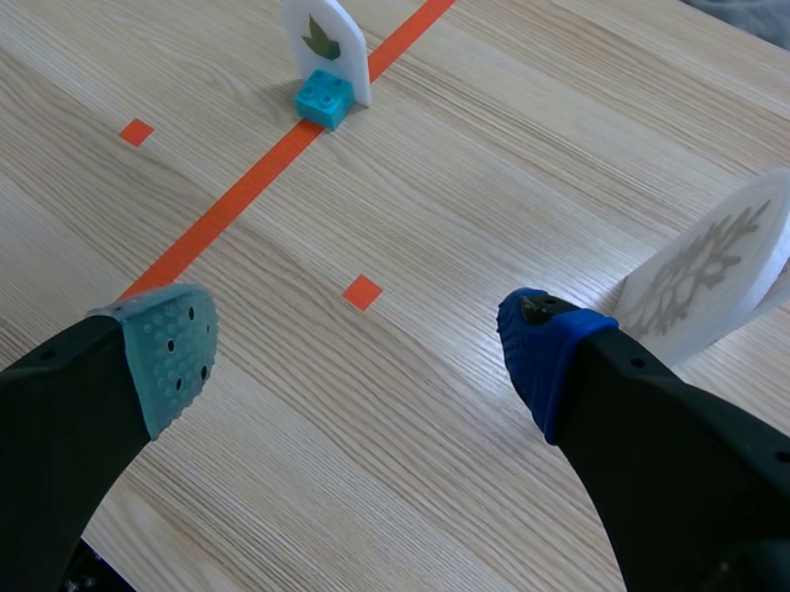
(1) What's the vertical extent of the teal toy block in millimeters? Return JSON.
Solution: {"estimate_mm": 22}
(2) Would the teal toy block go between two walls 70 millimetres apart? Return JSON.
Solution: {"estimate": true}
